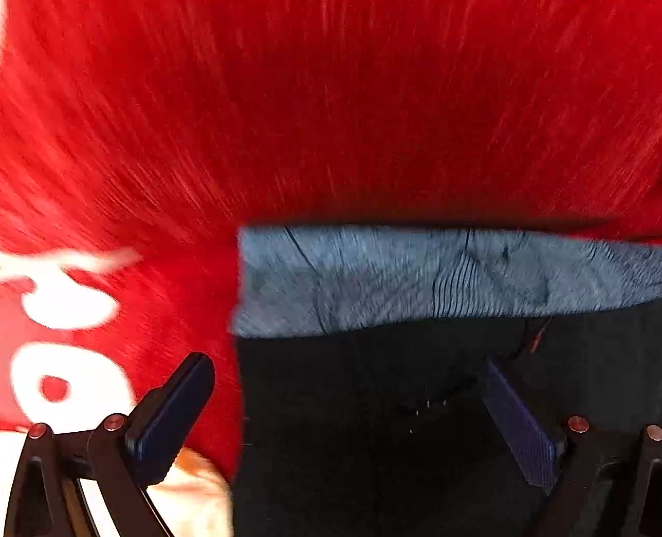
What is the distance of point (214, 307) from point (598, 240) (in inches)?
7.33

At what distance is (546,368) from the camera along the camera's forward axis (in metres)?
0.113

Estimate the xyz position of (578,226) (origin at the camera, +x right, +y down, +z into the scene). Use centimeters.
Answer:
(11.1, -1.8, 11.1)

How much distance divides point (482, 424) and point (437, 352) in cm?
3.8

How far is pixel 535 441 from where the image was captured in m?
0.062

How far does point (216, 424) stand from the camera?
0.371 ft

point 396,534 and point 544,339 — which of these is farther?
point 544,339

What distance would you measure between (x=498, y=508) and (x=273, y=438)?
4.09 inches

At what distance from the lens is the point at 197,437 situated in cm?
11.1

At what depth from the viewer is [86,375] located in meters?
0.120

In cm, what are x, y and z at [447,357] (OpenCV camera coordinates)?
(4.6, 3.5, 11.7)

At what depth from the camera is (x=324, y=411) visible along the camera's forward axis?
11.3cm

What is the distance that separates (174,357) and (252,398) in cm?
3.8

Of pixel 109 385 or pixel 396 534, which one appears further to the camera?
pixel 109 385

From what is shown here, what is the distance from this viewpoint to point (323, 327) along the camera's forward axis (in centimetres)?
11.9

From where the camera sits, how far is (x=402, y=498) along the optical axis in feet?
0.327

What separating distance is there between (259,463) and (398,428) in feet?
0.185

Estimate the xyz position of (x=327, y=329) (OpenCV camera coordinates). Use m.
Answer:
(-0.002, 0.023, 0.119)

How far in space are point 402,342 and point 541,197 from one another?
0.247ft

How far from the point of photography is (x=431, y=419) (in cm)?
11.0
